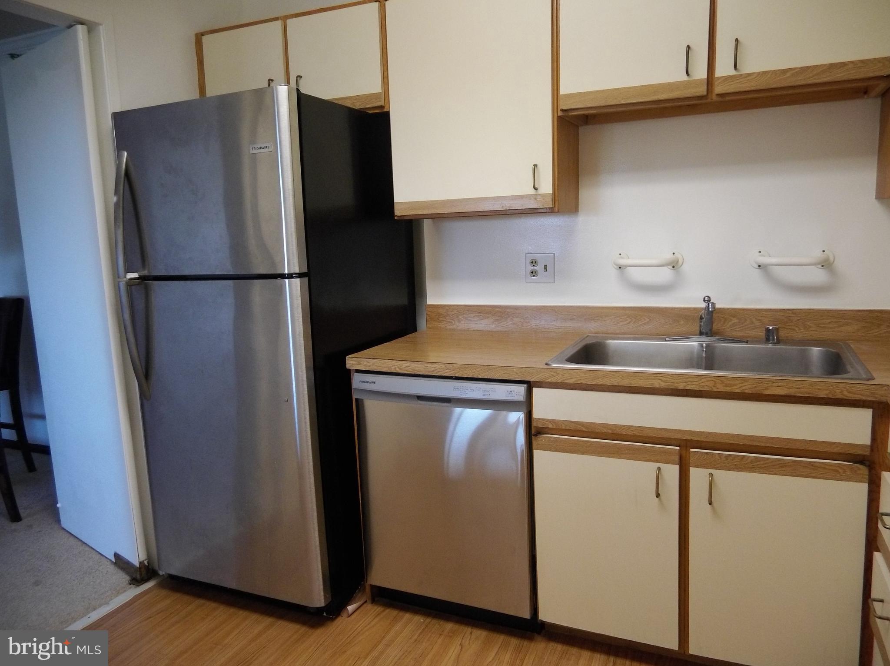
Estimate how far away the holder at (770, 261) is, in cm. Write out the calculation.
Opposite edges: (751, 259), (834, 259)
True size ≈ 26.6 cm
Size in the image = 834 - 751 = 83 px
Focal length ≈ 640 px
Distance from the camera = focal length × true size / size in the image = 640 × 26.6 / 83 = 205.1 cm
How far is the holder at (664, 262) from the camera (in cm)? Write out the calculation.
Opposite edges: (613, 260), (683, 260)
True size ≈ 24.7 cm
Size in the image = 683 - 613 = 70 px
Distance from the camera = focal length × true size / size in the image = 640 × 24.7 / 70 = 225.8 cm
